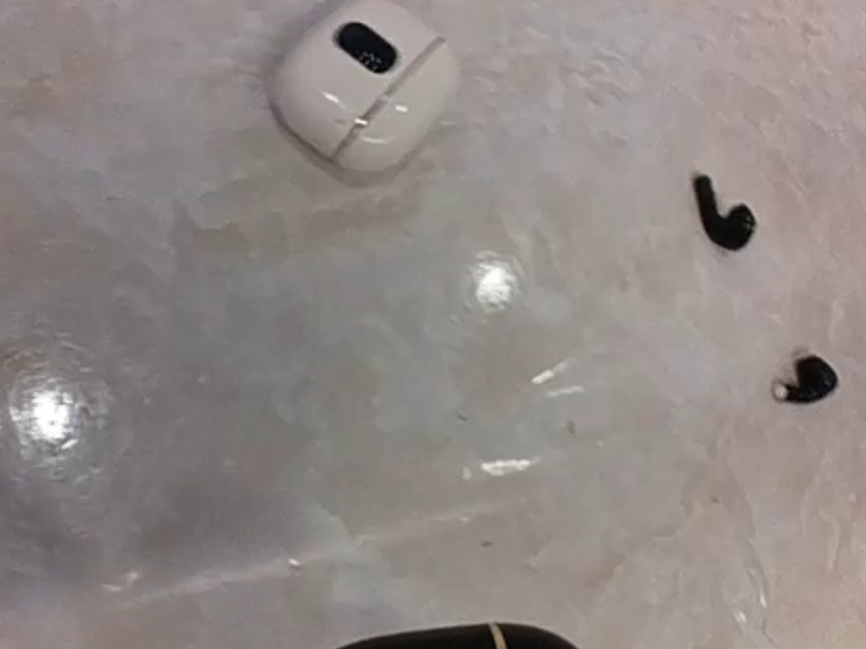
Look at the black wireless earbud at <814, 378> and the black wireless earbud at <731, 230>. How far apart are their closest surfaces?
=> 53 millimeters
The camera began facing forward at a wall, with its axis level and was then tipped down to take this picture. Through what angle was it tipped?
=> 63°
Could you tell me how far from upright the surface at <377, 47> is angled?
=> 87°
